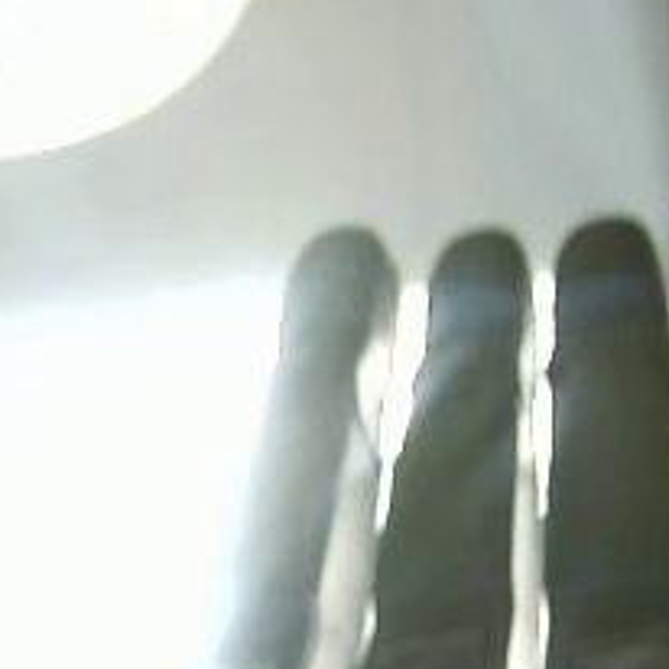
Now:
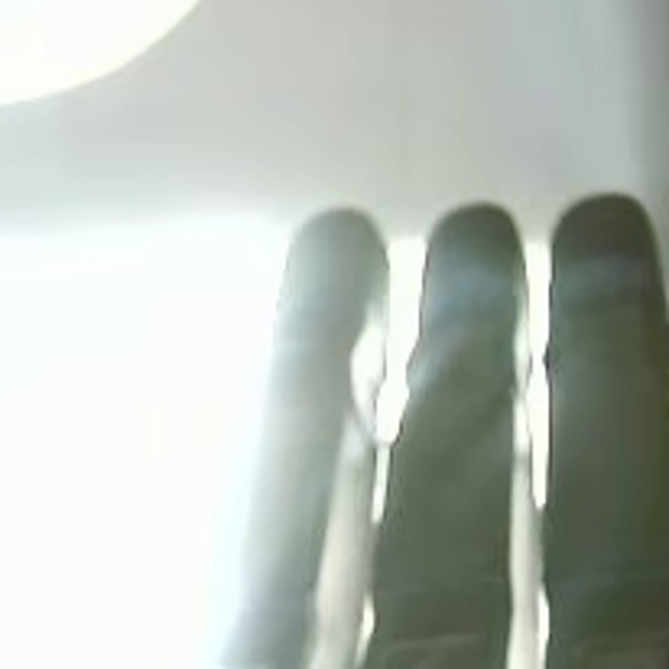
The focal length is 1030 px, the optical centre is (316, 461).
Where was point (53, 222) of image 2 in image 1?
[85, 283]
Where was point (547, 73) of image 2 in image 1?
[565, 103]
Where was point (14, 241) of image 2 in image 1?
[48, 305]
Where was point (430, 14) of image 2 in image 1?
[446, 54]
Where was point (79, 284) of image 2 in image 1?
[113, 343]
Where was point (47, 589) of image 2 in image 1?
[93, 655]
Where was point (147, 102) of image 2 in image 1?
[173, 159]
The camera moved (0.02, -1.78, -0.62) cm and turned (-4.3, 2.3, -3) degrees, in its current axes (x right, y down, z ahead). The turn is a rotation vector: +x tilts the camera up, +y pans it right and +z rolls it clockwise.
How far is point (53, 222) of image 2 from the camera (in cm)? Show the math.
In image 1: (85, 283)
Lens distortion: small
Without the rotation = (85, 283) rotated by (4.3, -2.3, 3) degrees = (49, 187)
Shift in y = 187 - 222 = -35 px
Pixels from centre = 187 - 461 = -274 px
Depth = (focal length · move down - pixels from centre · move ahead) / shift = (1030 · (-1.78) - (-274) · (-0.62)) / (-35) = (-1833.4 - 169.88) / (-35) = -2003.28 / (-35) = 57.2 cm
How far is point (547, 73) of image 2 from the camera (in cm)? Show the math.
In image 1: (565, 103)
Lens distortion: small
Without the rotation = (565, 103) rotated by (4.3, -2.3, 3) degrees = (549, 31)
Shift in y = 31 - 73 = -42 px
Pixels from centre = 31 - 461 = -430 px
Depth = (focal length · move down - pixels from centre · move ahead) / shift = (1030 · (-1.78) - (-430) · (-0.62)) / (-42) = (-1833.4 - 266.6) / (-42) = -2100 / (-42) = 50.0 cm
